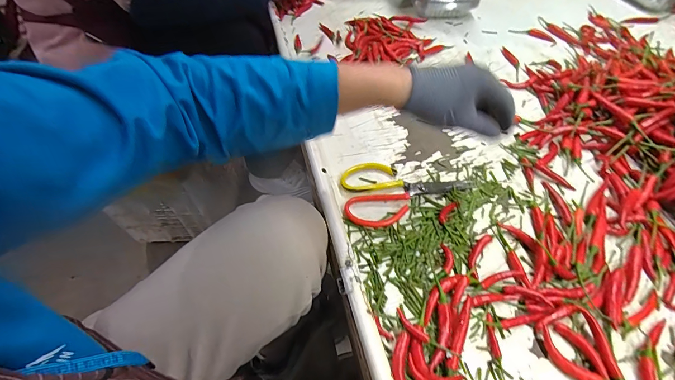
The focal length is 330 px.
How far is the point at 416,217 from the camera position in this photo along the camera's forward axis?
0.427 m

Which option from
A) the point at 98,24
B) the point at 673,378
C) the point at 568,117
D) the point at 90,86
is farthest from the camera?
the point at 98,24

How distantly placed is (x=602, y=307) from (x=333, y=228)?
0.966ft

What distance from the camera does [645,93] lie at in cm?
48.1

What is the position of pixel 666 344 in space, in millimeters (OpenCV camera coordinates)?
(332, 156, 336)

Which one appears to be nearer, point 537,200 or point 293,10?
point 537,200

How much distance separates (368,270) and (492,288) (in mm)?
135

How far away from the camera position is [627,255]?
1.280 ft

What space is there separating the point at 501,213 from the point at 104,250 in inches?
54.29

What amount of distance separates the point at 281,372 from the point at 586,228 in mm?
571

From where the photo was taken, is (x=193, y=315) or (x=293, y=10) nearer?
(x=193, y=315)

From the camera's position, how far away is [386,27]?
666 millimetres

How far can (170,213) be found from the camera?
1106 millimetres

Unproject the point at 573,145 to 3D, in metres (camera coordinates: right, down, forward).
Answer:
(0.341, -0.064, 0.482)

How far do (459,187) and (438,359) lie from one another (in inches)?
8.64

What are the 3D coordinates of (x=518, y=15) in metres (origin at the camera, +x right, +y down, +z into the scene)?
(0.396, -0.382, 0.728)

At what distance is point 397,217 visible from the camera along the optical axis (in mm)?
418

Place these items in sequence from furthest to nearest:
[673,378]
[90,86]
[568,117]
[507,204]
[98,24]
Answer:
[98,24]
[568,117]
[507,204]
[673,378]
[90,86]

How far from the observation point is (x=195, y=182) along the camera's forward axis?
1.003 metres

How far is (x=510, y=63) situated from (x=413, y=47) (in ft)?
0.599

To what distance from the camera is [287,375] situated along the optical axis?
2.163ft

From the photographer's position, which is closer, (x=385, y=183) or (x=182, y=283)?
(x=182, y=283)

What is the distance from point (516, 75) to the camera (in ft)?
1.967
